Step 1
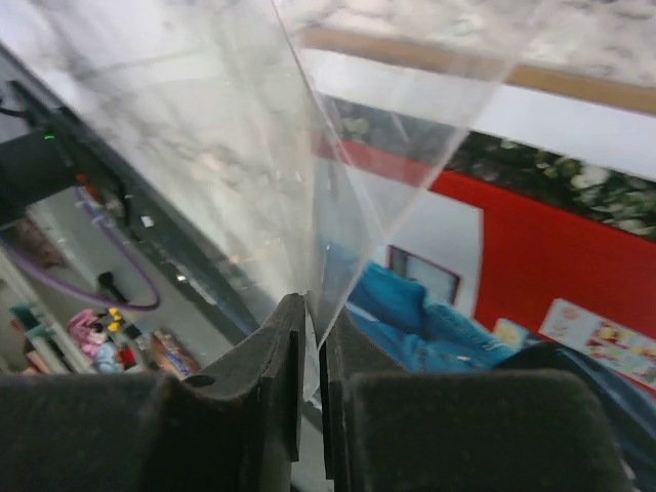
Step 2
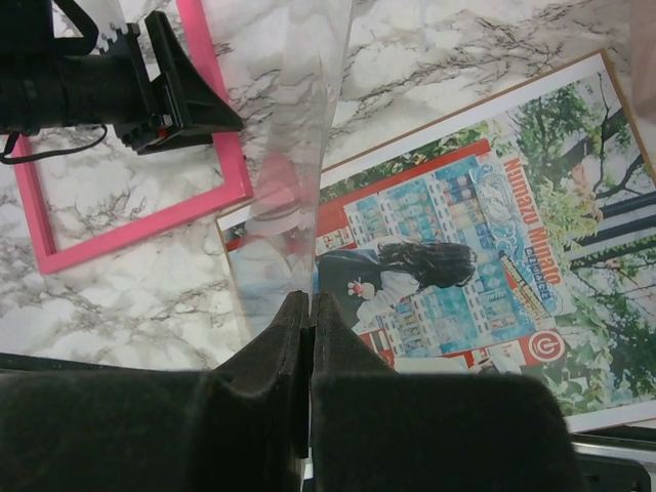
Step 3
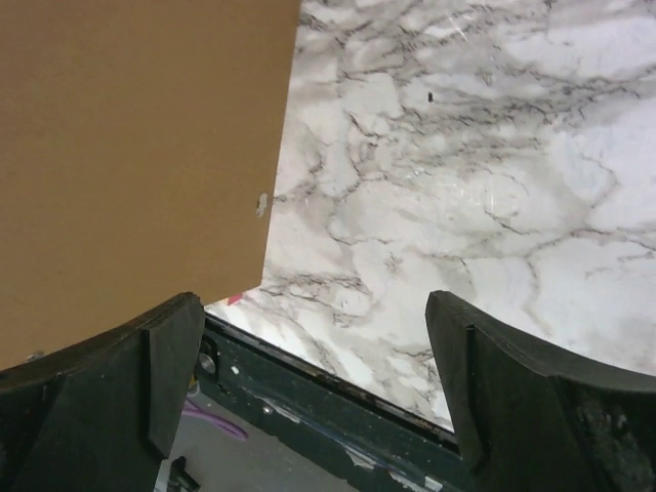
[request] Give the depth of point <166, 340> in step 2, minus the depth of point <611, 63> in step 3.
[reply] 30.4 cm
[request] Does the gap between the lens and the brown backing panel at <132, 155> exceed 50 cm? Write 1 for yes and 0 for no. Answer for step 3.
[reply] 0
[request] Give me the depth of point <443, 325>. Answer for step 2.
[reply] 37.9 cm
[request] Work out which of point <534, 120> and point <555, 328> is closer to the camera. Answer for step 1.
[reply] point <534, 120>
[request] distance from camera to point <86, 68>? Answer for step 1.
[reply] 28.4 cm
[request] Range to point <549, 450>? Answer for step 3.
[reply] 6.7 cm
